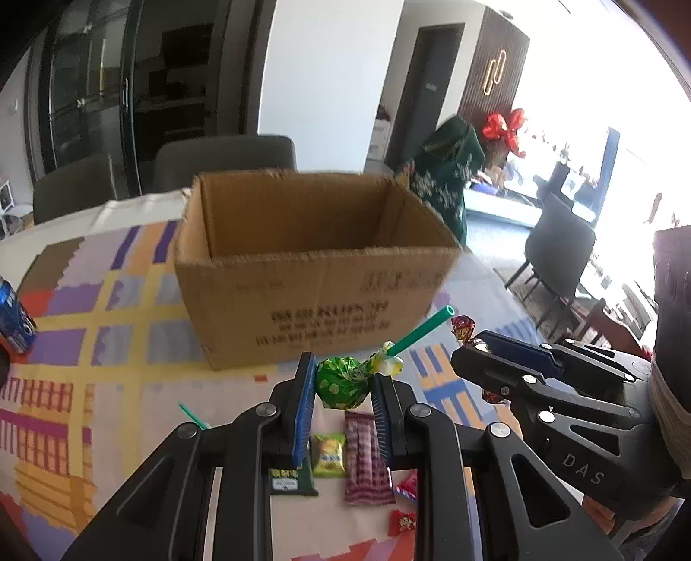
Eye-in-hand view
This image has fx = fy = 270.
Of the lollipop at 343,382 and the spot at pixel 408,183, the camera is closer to the lollipop at 343,382.
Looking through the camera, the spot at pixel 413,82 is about 2.51 meters away.
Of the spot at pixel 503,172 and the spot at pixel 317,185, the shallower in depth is the spot at pixel 317,185.
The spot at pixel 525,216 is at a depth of 2.47 meters.
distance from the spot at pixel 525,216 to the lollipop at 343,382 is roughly 3.32 meters
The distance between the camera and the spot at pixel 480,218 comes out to 2.56 meters.
